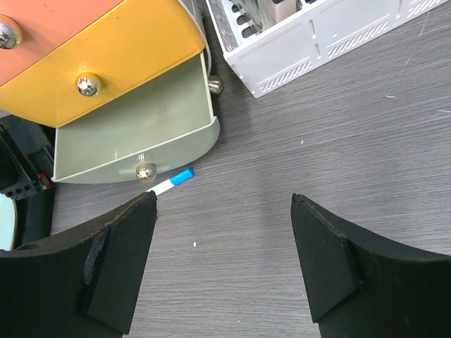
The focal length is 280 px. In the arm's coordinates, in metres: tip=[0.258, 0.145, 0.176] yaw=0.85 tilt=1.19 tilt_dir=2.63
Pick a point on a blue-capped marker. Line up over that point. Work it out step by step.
Blue-capped marker: pixel (187, 174)
Where the gripper would land: (294, 222)
Error right in the image ~ -0.126 m
Error up in the image ~ 0.062 m
Image right, in the arm's axes = (cos(yaw), sin(yaw)) = (cos(0.85), sin(0.85)) = (0.660, 0.751)
Image up, in the arm's axes = (-sin(yaw), cos(yaw)) = (-0.751, 0.660)
Move = error right * image right + error up * image up = -0.126 * (0.660, 0.751) + 0.062 * (-0.751, 0.660) = (-0.130, -0.054) m
New position = tip + move = (0.258, 0.145) + (-0.130, -0.054) = (0.128, 0.091) m
Length of the move = sqrt((-0.130)**2 + (-0.054)**2) = 0.141 m
Lined up before the move (within 0.02 m)? 0.141 >= 0.02, so no
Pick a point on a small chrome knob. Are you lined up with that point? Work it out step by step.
Small chrome knob: pixel (88, 82)
Where the gripper would land: (294, 222)
Error right in the image ~ -0.146 m
Error up in the image ~ 0.121 m
Image right, in the arm's axes = (cos(yaw), sin(yaw)) = (cos(0.85), sin(0.85)) = (0.660, 0.751)
Image up, in the arm's axes = (-sin(yaw), cos(yaw)) = (-0.751, 0.660)
Move = error right * image right + error up * image up = -0.146 * (0.660, 0.751) + 0.121 * (-0.751, 0.660) = (-0.187, -0.030) m
New position = tip + move = (0.258, 0.145) + (-0.187, -0.030) = (0.071, 0.115) m
Length of the move = sqrt((-0.187)**2 + (-0.030)**2) = 0.189 m
Lined up (within 0.02 m)? 0.189 >= 0.02, so no
